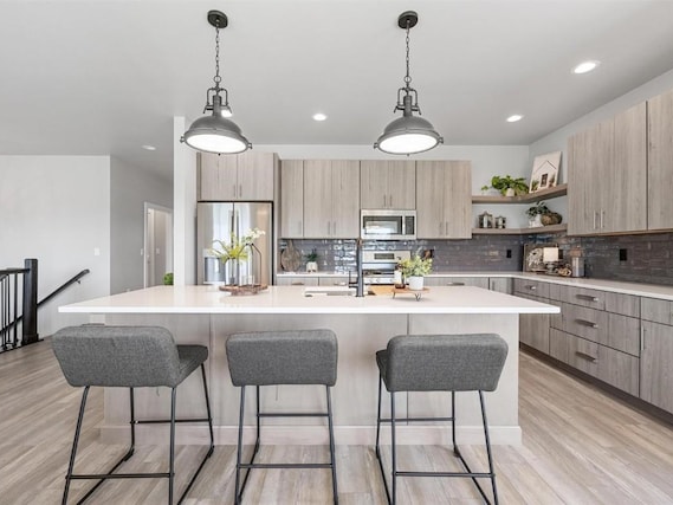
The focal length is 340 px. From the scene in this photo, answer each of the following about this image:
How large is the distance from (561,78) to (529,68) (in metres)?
0.43

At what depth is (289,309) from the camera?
1670mm

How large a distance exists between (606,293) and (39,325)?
6.94 meters

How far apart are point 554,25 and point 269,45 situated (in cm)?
185

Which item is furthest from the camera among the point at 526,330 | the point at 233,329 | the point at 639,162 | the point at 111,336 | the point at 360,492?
the point at 526,330

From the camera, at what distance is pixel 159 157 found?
201 inches

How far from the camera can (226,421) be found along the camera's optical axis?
2.04 metres

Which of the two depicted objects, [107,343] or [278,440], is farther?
[278,440]

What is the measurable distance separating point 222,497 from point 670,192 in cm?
342

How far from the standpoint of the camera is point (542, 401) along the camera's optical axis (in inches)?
104

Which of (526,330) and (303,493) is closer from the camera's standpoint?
(303,493)

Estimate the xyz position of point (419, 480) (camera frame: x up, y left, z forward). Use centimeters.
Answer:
(-116, -42, 174)

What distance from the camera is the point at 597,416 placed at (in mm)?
2413

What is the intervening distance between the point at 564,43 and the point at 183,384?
3355 mm

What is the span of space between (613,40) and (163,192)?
22.3ft

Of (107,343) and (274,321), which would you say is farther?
(274,321)

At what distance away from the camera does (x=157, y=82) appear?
9.27 ft

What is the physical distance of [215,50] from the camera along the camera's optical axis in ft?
7.81

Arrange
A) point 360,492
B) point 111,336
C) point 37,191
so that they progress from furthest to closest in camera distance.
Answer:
point 37,191
point 360,492
point 111,336

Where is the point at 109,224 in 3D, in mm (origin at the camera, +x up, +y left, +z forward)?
(423, 3380, 4971)

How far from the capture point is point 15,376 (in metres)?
3.09

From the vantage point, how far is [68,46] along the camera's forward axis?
2.32m

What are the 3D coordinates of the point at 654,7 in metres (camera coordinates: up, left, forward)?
(1.45, -1.88, 2.04)
